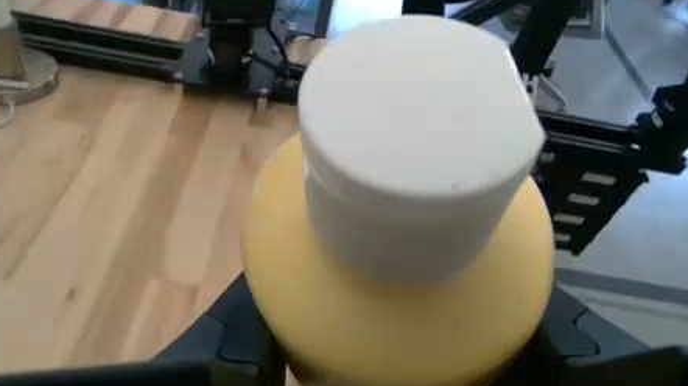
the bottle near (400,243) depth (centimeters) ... 5.7
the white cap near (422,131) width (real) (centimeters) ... 2.5
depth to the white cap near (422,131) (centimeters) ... 5.3
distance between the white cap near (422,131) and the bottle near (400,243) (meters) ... 0.013
